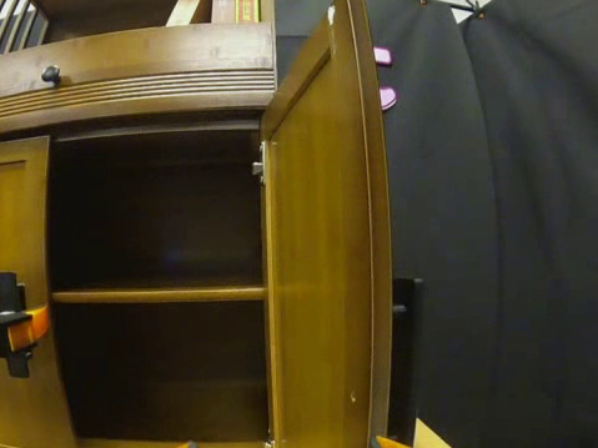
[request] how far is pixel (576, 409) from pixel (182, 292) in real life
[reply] 0.993 m
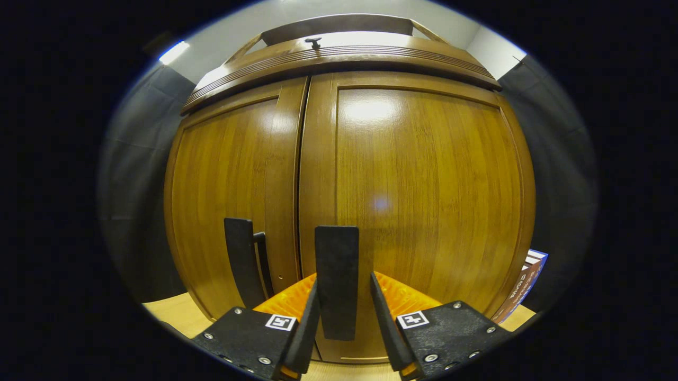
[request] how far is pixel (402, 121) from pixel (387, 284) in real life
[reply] 0.166 m
